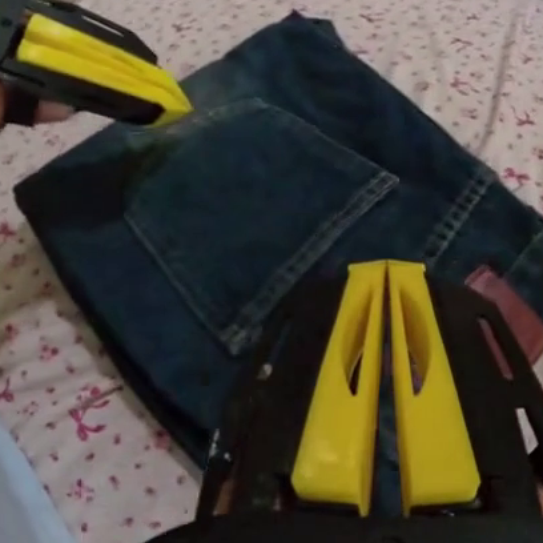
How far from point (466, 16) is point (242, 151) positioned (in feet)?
1.304

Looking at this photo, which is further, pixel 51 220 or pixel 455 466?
pixel 51 220

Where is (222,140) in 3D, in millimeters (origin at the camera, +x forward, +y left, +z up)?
(280, 40, 98)

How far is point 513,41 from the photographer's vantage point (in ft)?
1.199

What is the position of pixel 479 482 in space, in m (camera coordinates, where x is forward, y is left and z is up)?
(0.053, -0.035, -0.038)

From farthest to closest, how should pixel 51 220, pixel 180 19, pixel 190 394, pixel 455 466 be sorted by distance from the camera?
pixel 180 19, pixel 51 220, pixel 190 394, pixel 455 466

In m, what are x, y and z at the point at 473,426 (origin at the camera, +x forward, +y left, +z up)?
(0.061, -0.038, -0.031)

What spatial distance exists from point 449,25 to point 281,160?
338 millimetres

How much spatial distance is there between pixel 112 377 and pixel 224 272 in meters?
0.109

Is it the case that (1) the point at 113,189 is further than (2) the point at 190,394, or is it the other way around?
(1) the point at 113,189

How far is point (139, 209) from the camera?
26.1 cm

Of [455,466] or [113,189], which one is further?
[113,189]

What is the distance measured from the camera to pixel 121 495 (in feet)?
0.712

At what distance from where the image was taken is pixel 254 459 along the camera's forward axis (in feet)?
0.220

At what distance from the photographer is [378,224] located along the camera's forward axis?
23.0 cm

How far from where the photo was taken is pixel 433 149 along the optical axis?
23.6 centimetres

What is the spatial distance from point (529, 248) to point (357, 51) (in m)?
0.292

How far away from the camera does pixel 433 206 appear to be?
0.226 metres

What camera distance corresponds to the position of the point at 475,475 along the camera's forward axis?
0.054 metres

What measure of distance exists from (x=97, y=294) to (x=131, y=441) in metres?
0.095

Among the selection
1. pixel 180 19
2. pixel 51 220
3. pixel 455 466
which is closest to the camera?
pixel 455 466

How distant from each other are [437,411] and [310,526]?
3.4 cm

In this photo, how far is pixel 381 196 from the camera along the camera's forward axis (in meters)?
0.237
